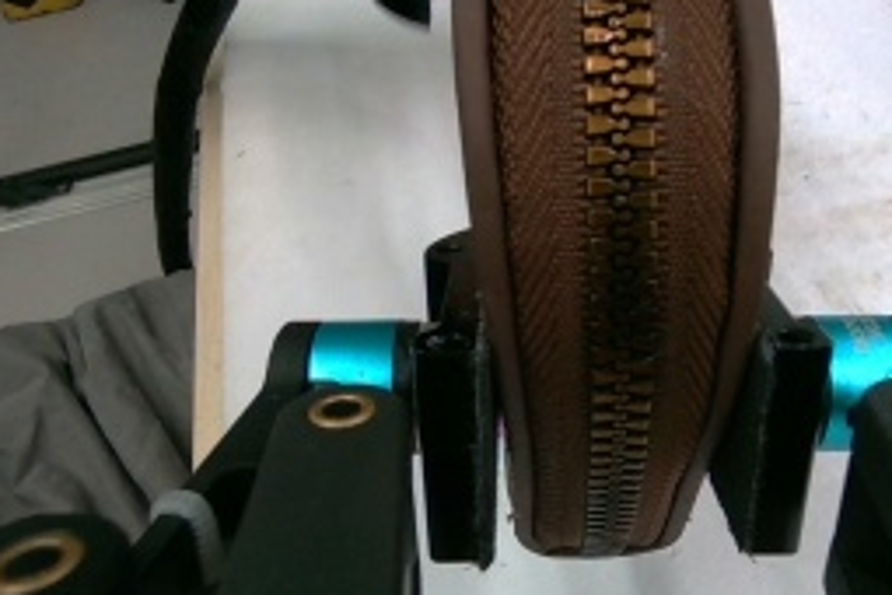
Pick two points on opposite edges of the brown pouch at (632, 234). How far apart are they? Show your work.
Real size: about 3.2 cm
Edges: (473, 234), (767, 234)
Size in the image = 767 - 473 = 294 px
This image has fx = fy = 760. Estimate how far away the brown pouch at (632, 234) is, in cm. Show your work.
Distance from the camera = focal length * real size / size in the image = 760 * 3.2 / 294 = 8.3 cm
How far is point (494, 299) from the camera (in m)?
0.085
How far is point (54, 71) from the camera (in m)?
2.125
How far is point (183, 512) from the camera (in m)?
0.070
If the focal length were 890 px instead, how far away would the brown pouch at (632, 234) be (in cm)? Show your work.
Distance from the camera = focal length * real size / size in the image = 890 * 3.2 / 294 = 9.7 cm
